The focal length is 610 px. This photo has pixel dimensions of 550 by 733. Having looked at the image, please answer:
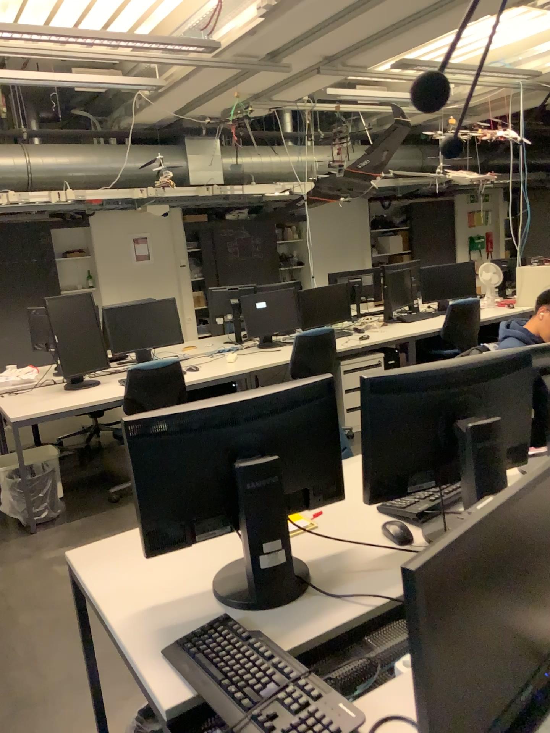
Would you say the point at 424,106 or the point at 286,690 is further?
the point at 286,690

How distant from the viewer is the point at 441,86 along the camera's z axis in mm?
736

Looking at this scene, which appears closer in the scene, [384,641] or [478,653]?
[478,653]

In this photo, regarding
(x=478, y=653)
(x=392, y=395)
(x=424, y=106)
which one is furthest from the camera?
(x=392, y=395)

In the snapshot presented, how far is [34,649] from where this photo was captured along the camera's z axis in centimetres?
251

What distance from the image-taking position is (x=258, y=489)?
55.2 inches

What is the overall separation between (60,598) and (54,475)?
110 cm

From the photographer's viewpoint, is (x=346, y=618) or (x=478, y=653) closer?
(x=478, y=653)

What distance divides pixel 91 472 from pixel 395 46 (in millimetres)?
3600

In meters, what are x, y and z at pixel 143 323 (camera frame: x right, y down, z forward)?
(-0.98, -0.26, 4.55)

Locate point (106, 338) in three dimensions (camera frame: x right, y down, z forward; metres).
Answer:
(-1.22, -0.15, 4.44)

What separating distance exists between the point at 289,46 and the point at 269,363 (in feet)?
7.14

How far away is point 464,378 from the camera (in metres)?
1.64

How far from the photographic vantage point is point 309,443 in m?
1.57

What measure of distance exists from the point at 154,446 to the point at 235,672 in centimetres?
51

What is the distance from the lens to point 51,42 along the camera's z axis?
3355 millimetres

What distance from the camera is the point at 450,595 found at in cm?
88

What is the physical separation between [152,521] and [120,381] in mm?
2751

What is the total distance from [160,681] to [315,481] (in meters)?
0.60

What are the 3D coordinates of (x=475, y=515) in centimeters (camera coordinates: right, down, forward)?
(30, 24, 92)

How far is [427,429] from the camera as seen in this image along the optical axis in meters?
1.61

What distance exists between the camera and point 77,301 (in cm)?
420

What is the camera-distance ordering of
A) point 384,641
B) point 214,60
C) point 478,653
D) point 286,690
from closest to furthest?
point 478,653, point 286,690, point 384,641, point 214,60
